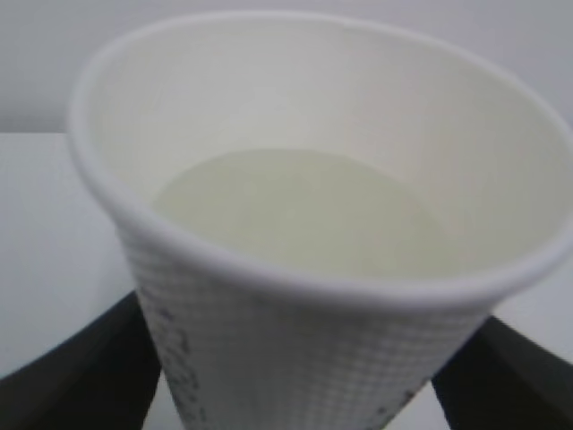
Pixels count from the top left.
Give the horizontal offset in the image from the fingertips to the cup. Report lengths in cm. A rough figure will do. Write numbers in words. right: four centimetres
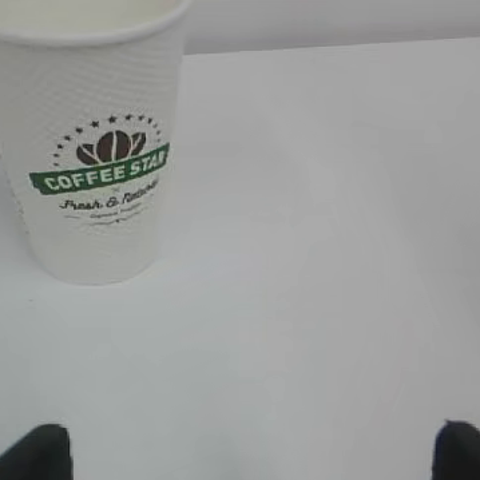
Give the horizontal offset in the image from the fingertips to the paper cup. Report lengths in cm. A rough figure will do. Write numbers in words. left: six centimetres
